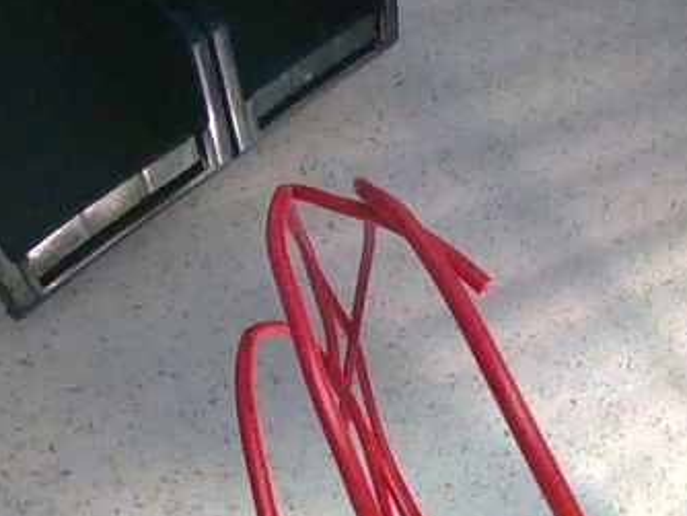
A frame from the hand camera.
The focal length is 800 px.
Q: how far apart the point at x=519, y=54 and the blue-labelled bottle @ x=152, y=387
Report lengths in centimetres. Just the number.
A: Blue-labelled bottle not found
